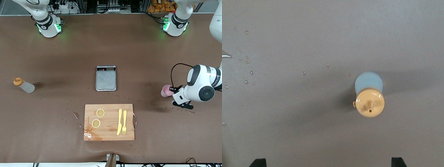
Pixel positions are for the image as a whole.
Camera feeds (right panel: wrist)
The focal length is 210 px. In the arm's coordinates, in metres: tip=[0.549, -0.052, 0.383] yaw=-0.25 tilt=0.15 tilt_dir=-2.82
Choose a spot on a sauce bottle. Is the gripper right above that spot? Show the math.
Sauce bottle: pixel (369, 94)
Where the gripper would land: (357, 77)
Gap right in the picture ≈ 0.031 m
Gap up in the picture ≈ -0.005 m
Picture right, in the arm's axes = (cos(yaw), sin(yaw)) = (cos(-0.25), sin(-0.25)) = (0.969, -0.247)
Picture up, in the arm's axes = (-sin(yaw), cos(yaw)) = (0.247, 0.969)
Move = gap right × picture right + gap up × picture up = 0.031 × (0.969, -0.247) + (-0.005) × (0.247, 0.969) = (0.029, -0.013) m
New position = tip + move = (0.549, -0.052) + (0.029, -0.013) = (0.578, -0.065) m
Distance to move = √(0.029² + (-0.013)²) = 0.032 m
Lined up (within 0.02 m)? 0.032 ≥ 0.02, so no
